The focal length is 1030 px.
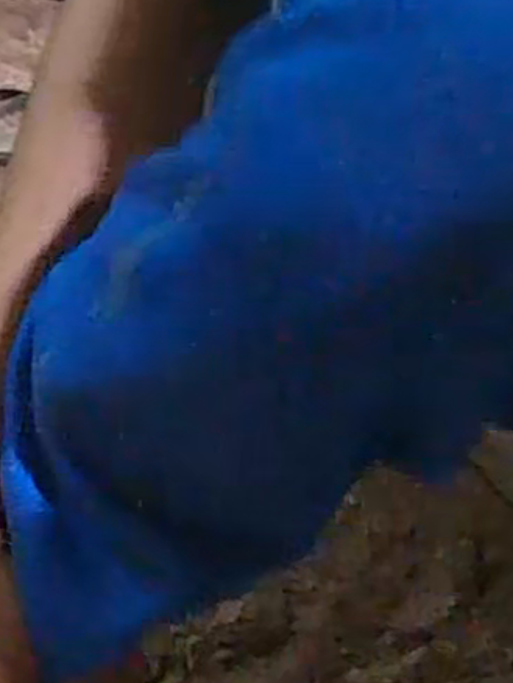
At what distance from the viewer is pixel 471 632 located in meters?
0.622

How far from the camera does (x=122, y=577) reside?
0.328 meters

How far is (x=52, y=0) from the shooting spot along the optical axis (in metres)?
0.759

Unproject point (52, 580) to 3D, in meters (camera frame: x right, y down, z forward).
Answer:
(-0.064, 0.074, 0.318)

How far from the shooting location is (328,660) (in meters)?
0.599

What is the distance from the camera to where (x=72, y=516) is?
325 mm

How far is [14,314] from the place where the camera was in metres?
0.336

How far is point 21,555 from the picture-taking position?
0.316 meters

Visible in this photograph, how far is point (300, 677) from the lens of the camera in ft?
1.938

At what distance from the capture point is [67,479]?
1.075ft
